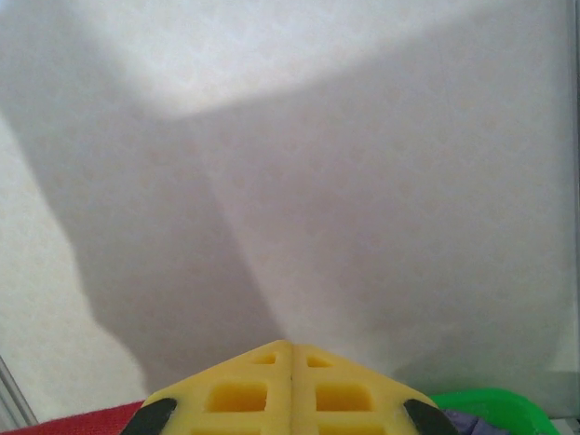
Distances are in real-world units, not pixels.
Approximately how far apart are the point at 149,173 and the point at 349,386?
598 mm

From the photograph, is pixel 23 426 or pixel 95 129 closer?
pixel 95 129

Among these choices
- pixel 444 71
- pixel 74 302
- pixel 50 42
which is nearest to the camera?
pixel 444 71

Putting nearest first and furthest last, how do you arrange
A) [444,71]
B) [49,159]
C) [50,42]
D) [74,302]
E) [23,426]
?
[444,71]
[50,42]
[49,159]
[74,302]
[23,426]

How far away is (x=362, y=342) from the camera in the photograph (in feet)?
2.19

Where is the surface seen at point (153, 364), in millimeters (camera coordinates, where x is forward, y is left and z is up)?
(755, 285, -306)

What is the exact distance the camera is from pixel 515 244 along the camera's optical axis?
57.6 centimetres

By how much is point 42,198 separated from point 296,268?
0.47m

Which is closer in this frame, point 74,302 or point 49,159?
point 49,159

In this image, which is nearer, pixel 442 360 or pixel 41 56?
pixel 41 56

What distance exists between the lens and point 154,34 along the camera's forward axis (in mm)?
526

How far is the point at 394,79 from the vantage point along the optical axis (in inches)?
20.20

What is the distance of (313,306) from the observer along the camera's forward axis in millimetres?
656

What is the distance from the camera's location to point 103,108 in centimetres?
57.6

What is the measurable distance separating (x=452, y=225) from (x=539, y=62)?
250 millimetres

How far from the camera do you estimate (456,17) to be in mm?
480

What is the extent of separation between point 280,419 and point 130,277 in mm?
697

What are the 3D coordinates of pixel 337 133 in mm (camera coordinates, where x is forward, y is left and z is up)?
(547, -71, 125)

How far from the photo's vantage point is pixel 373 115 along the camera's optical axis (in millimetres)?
532

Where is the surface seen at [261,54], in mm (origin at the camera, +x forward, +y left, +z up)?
(520, 41, 231)

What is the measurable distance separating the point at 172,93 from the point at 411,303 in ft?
1.70

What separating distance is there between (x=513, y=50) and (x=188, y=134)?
1.555 ft

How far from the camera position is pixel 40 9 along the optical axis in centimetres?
53.6
